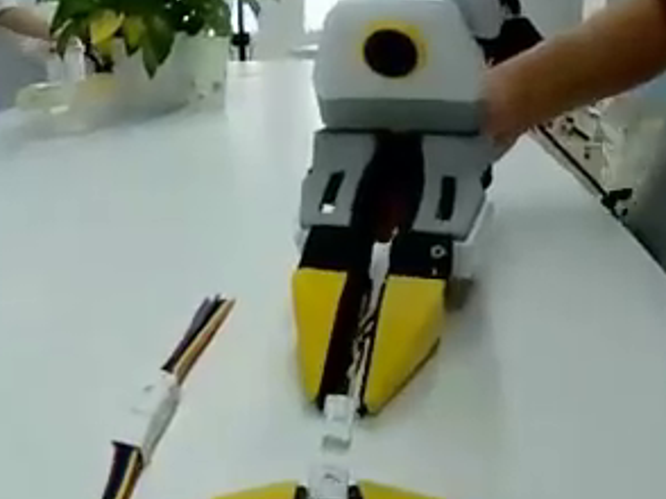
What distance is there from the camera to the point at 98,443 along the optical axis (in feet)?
0.447

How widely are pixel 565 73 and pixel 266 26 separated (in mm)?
5524

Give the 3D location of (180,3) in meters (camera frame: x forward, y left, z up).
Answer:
(0.622, 0.228, 0.369)

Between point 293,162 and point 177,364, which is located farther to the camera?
point 293,162

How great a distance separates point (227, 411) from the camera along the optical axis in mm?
155

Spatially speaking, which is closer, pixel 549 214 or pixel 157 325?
pixel 157 325

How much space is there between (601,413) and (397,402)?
7.8cm

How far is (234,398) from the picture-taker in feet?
0.528

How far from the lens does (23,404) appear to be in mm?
147

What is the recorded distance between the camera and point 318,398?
0.508ft

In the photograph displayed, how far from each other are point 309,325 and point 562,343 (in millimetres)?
112

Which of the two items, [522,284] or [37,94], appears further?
[37,94]

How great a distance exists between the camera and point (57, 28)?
2.053 feet

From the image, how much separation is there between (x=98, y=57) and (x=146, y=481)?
2.262ft

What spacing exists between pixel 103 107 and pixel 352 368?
0.652 metres

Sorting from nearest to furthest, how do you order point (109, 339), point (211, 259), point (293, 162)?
1. point (109, 339)
2. point (211, 259)
3. point (293, 162)

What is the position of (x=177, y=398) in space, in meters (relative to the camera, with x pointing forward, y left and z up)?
(0.158, 0.055, -0.052)

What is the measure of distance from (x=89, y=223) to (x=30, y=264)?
0.207ft

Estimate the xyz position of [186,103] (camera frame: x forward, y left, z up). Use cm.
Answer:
(70.7, 23.1, 23.2)

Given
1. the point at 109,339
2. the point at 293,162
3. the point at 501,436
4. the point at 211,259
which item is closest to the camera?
the point at 501,436

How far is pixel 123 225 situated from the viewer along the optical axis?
300 mm

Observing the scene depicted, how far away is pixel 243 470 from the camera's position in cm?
13.2

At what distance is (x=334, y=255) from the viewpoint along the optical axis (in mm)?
185
